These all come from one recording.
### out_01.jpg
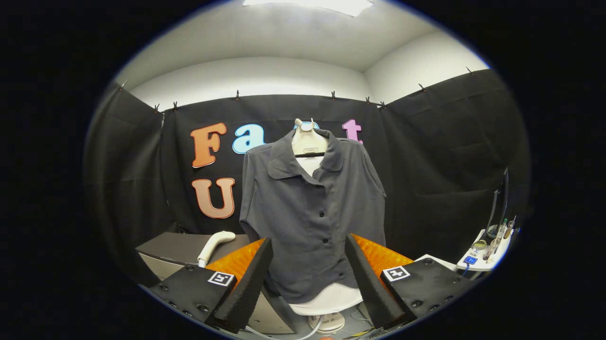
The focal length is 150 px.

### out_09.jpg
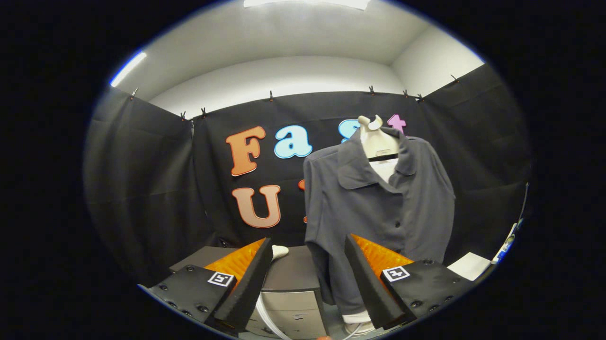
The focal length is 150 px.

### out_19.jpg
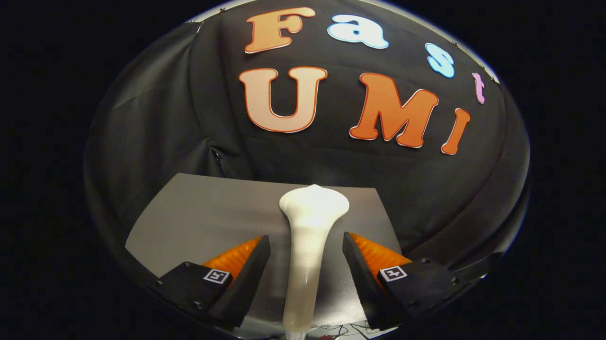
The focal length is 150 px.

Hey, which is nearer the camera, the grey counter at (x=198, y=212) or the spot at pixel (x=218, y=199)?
the grey counter at (x=198, y=212)

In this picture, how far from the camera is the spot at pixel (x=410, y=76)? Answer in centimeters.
41 centimetres

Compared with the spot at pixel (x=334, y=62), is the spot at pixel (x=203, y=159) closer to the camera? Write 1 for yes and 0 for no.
0

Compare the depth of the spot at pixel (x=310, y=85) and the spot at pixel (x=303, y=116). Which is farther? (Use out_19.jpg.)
the spot at pixel (x=303, y=116)

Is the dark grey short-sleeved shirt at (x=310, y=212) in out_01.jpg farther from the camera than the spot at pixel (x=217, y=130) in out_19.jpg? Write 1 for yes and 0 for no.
0

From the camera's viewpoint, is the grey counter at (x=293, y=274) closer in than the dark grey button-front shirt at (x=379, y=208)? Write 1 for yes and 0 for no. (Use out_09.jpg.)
0

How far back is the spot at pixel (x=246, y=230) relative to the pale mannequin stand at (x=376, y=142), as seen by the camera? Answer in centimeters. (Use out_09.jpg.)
59 centimetres

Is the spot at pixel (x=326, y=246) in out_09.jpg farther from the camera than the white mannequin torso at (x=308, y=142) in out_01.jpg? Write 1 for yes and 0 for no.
0

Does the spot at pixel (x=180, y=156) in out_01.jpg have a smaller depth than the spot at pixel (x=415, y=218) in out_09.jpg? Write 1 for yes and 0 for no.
0

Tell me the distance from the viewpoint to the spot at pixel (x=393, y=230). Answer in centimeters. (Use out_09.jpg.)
32 centimetres

